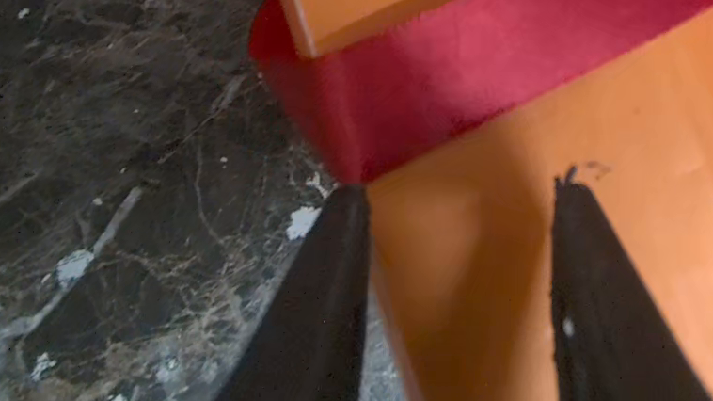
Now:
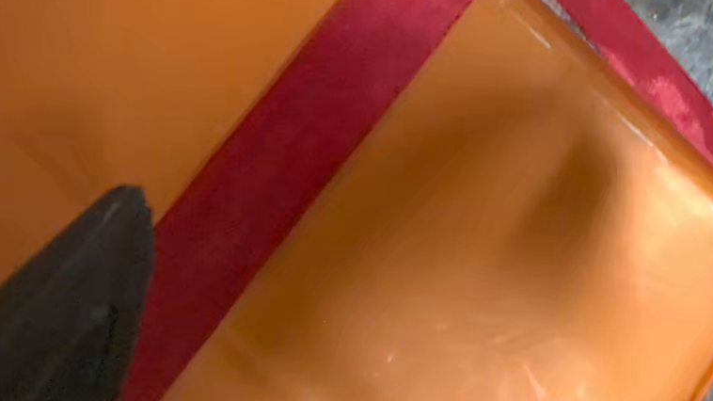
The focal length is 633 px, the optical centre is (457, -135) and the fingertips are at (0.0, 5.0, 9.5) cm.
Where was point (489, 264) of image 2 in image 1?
out of view
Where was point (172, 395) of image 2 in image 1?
[617, 65]
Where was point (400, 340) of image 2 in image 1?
out of view
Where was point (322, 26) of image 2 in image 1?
out of view
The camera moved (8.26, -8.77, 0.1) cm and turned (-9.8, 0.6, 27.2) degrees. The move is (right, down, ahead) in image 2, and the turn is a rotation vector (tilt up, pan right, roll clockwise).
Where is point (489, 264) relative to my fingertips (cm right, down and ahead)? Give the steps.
In image 1: out of view, so can't triangulate
Depth ≈ 11.9 cm
Right of the camera ≈ 0.6 cm
Down from the camera ≈ 7.0 cm
From the fingertips = (right, down, depth) − fingertips = (0.6, 7.0, 11.9) − (0.0, 5.0, 9.5) = (0.6, 2.0, 2.4) cm
If I closed now, would that point be between the fingertips? no
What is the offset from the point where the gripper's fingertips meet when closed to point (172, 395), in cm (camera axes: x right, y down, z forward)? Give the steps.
In image 1: (617, 65)
Lens distortion: small
With the camera's turn undone = (617, 65) rotated by (9.8, -0.6, -27.2) degrees = (653, -135)
Shift in y = -135 − 395 = -530 px
Pixels from centre = -135 − (-135) = 0 px
Depth = (focal length × move down − pixels from centre × move ahead) ÷ shift = (633 × (-8.77) − 0 × 0.1) ÷ (-530) = (-5551.41 − 0) ÷ (-530) = -5551.41 ÷ (-530) = 10.5 cm
Right of the camera ≈ -4.7 cm
Down from the camera ≈ 8.3 cm
From the fingertips = (right, down, depth) − fingertips = (-4.7, 8.3, 10.5) − (0.0, 5.0, 9.5) = (-4.7, 3.3, 1.0) cm
If I closed now, would that point be between the fingertips? no
